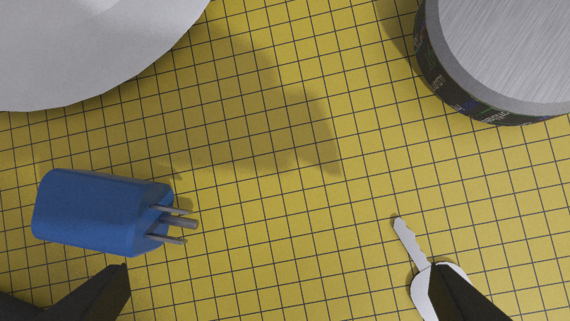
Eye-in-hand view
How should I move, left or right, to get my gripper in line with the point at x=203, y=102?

Left.

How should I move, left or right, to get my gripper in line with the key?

Right.

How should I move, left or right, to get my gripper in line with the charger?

Left.

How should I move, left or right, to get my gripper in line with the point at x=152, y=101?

Left.

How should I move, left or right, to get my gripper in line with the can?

Right.

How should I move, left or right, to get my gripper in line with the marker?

Left.

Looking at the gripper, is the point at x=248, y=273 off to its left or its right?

Left.

